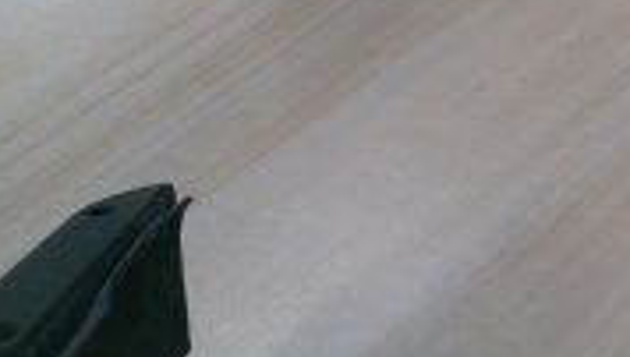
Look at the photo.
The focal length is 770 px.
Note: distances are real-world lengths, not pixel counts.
Measured point to point, pixel 65,249 and pixel 79,312 are 1.1 cm apart.
Straight-line distance, pixel 37,121 to pixel 454,44: 9.1 cm.
From where the picture was taken, pixel 76,227 is about 8.7 cm away.
From the lens, pixel 79,312 is about 7.4 cm away.
Seen from the camera, pixel 37,121 lies at a depth of 16.0 cm.
The distance from the camera to pixel 65,249 is 8.3 cm.
When pixel 387,330 and pixel 454,44 are compared by distance to the camera, the closer is pixel 387,330.
